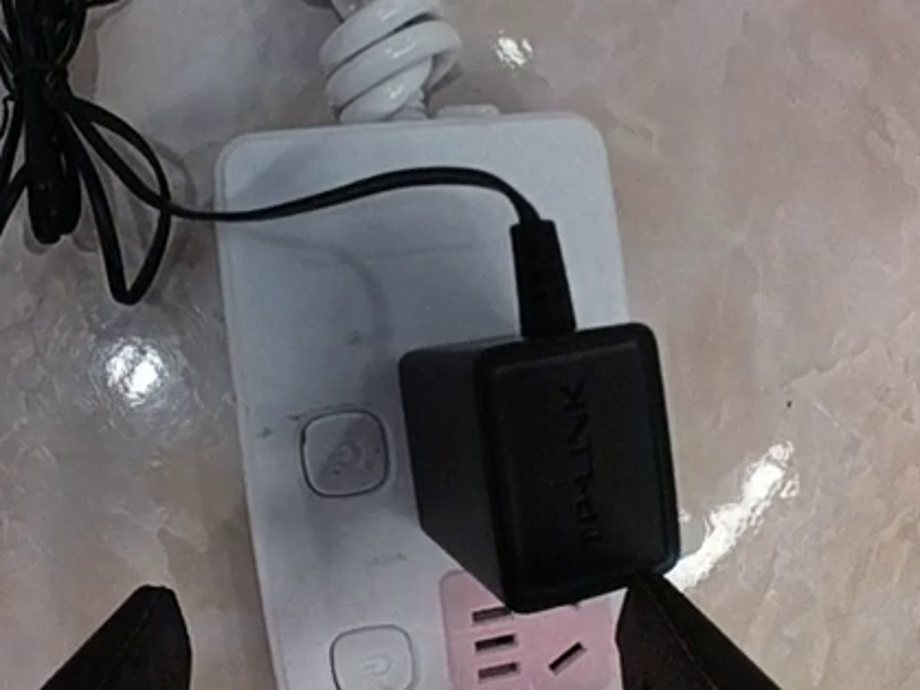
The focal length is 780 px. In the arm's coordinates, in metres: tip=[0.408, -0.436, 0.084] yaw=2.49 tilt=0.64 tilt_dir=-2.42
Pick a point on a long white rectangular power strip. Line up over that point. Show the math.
Long white rectangular power strip: at (400, 662)
Spot straight below the gripper: (367, 554)
Gap right in the picture ≈ 0.006 m
Gap up in the picture ≈ -0.022 m
Picture right, in the arm's axes = (cos(yaw), sin(yaw)) = (cos(2.49), sin(2.49)) = (-0.795, 0.606)
Picture up, in the arm's axes = (-sin(yaw), cos(yaw)) = (-0.606, -0.795)
Move = gap right · picture right + gap up · picture up = 0.006 · (-0.795, 0.606) + (-0.022) · (-0.606, -0.795) = (0.009, 0.021) m
New position = tip + move = (0.408, -0.436) + (0.009, 0.021) = (0.417, -0.415) m
Length of the move = √(0.009² + 0.021²) = 0.023 m
Lined up already (within 0.02 m)? 0.023 ≥ 0.02, so no
